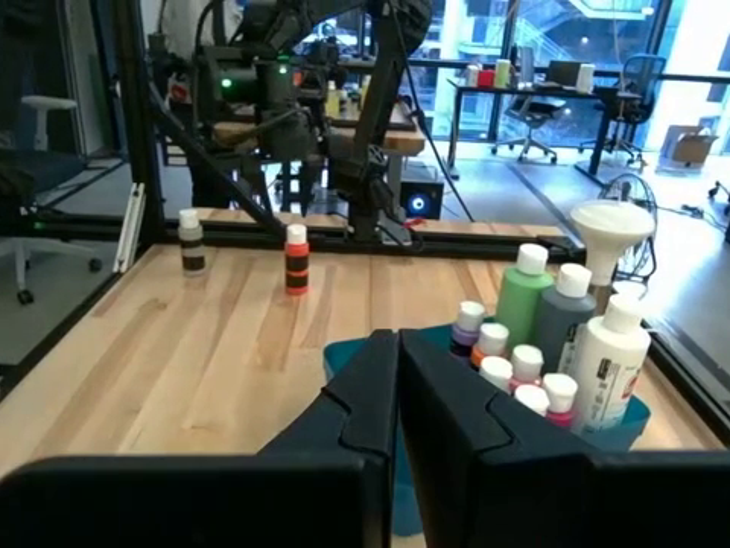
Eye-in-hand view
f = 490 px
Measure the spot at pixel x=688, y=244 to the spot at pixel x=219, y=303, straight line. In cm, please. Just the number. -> 327
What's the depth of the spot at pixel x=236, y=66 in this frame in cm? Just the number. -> 58
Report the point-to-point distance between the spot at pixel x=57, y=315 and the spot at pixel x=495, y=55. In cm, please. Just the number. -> 386
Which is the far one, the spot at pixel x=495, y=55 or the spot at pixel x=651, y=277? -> spot at pixel x=495, y=55
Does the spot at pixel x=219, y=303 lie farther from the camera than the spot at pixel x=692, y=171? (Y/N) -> N
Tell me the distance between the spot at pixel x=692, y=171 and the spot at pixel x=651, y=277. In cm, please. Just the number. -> 240
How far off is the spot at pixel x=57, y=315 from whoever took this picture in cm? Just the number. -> 196
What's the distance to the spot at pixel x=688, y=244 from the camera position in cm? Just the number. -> 307
